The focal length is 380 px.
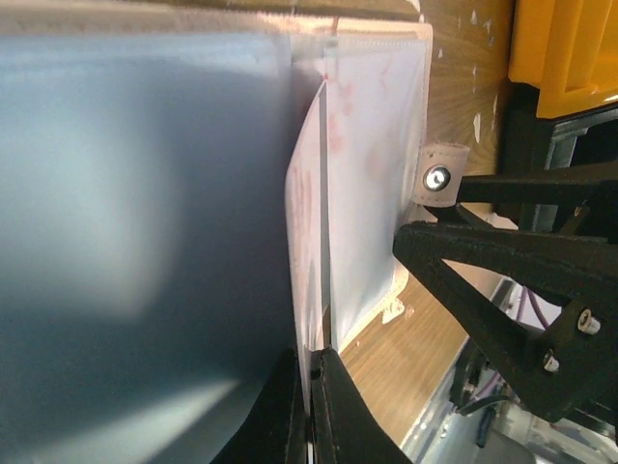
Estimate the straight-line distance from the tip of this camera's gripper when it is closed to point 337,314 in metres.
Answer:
0.032

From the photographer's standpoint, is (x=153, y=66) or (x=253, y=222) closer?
(x=153, y=66)

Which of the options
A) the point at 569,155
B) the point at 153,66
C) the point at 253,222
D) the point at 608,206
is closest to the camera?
the point at 153,66

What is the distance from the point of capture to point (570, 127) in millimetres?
219

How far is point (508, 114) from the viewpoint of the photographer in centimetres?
25.5

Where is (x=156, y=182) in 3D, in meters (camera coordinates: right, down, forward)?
(-0.026, -0.009, 0.065)

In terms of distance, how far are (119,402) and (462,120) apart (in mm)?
186

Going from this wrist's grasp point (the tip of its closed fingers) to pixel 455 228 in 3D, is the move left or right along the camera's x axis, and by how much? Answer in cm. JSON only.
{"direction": "right", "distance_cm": 4.9}

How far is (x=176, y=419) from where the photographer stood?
0.271 feet

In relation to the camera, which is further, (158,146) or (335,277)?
(335,277)

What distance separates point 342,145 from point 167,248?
5.4cm

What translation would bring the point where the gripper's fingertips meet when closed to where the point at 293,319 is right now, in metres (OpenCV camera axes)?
(-0.005, -0.010, 0.014)

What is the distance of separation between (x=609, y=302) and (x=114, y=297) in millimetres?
116

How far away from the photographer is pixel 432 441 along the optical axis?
341mm

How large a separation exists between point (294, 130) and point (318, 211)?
22 mm

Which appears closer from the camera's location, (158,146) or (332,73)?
(158,146)

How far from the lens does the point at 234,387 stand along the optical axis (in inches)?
3.77

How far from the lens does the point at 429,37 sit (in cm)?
13.5

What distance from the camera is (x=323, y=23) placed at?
0.088 meters

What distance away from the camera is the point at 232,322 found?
0.292 feet

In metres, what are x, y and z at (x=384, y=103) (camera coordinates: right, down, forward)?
(0.023, -0.040, 0.114)

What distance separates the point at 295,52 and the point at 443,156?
6.9cm

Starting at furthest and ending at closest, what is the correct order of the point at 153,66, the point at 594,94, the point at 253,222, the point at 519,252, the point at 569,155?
the point at 569,155, the point at 594,94, the point at 519,252, the point at 253,222, the point at 153,66

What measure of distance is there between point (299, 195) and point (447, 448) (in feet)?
1.466

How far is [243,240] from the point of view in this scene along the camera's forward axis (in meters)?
0.086

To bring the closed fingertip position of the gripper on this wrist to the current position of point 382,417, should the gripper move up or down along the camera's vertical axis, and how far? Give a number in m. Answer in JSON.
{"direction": "down", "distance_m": 0.066}

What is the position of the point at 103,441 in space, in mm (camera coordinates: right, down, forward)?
(-38, 38, 69)
